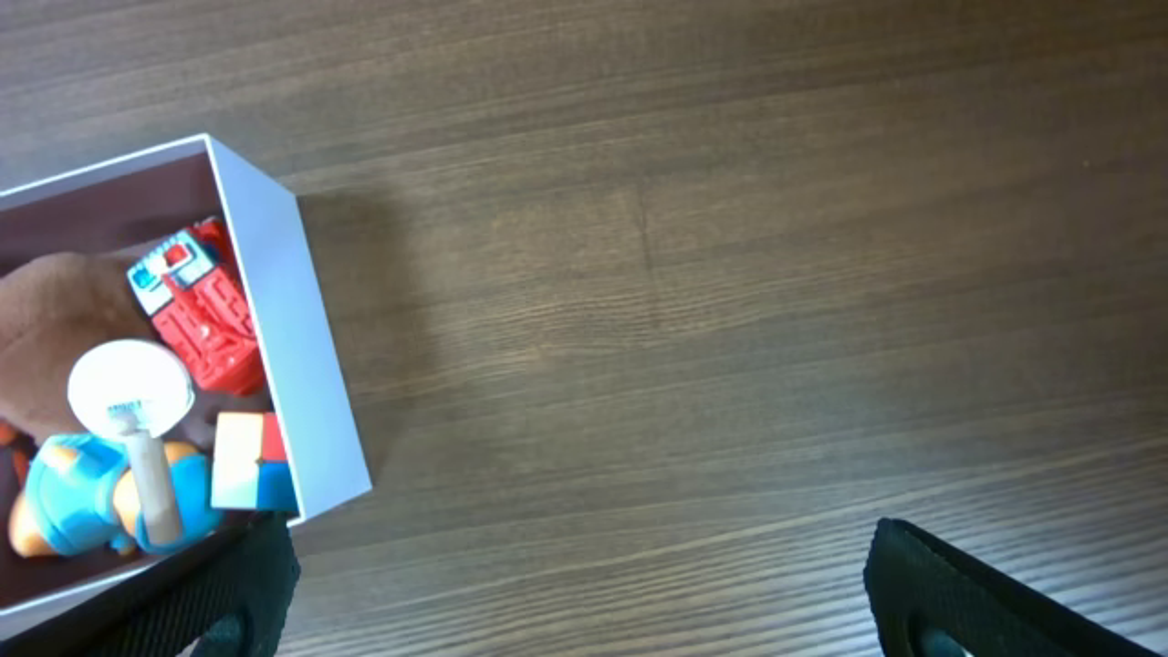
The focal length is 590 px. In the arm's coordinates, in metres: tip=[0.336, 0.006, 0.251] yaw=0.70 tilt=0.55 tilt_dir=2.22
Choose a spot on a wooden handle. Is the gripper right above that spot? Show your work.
Wooden handle: at (143, 448)
Where the gripper would land: (566, 437)
Error right in the picture ≈ -0.206 m
Error up in the picture ≈ -0.003 m
Picture right, in the arm's axes = (cos(yaw), sin(yaw)) = (cos(0.70), sin(0.70)) = (0.765, 0.644)
Picture up, in the arm's axes = (-sin(yaw), cos(yaw)) = (-0.644, 0.765)
Move = error right × picture right + error up × picture up = -0.206 × (0.765, 0.644) + (-0.003) × (-0.644, 0.765) = (-0.156, -0.135) m
Target = tip + move = (0.336, 0.006) + (-0.156, -0.135) = (0.180, -0.129) m
Length of the move = √((-0.156)² + (-0.135)²) = 0.206 m
Lined up (within 0.02 m)? 0.206 ≥ 0.02, so no
